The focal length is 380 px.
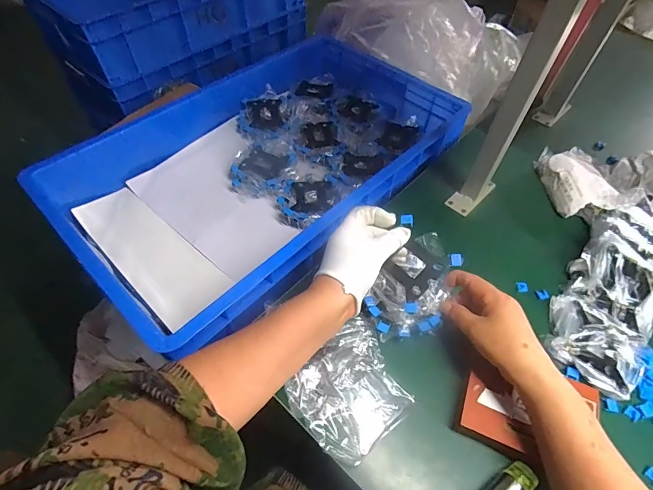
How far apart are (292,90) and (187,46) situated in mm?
333

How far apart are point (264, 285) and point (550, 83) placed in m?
0.665

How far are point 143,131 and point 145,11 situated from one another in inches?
13.88

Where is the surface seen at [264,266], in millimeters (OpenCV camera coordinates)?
(-79, 27, 484)

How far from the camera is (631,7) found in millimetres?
1980

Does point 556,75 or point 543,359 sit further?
point 556,75

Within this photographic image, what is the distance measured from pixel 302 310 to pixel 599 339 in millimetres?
373

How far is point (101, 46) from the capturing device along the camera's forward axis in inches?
31.91

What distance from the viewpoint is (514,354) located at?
387 mm

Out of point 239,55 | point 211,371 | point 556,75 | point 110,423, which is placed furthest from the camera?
point 239,55

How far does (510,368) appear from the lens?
0.386m

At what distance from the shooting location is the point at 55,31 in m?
0.964

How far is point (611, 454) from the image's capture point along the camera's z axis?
32.8 centimetres

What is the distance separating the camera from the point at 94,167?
62.5 cm

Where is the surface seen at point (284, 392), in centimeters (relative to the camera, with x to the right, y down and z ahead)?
(-4.8, 16.8, 43.6)

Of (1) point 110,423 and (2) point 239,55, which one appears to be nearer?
(1) point 110,423

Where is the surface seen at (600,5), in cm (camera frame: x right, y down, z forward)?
(44.9, -39.3, 62.6)

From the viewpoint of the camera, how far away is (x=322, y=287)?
0.391 metres

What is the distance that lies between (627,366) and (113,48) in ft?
3.496

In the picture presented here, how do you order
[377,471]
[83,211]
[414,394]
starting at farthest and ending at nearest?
[83,211] → [414,394] → [377,471]

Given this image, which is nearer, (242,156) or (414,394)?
(414,394)

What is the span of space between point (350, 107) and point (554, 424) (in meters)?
0.655

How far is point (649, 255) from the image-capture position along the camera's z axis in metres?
0.500
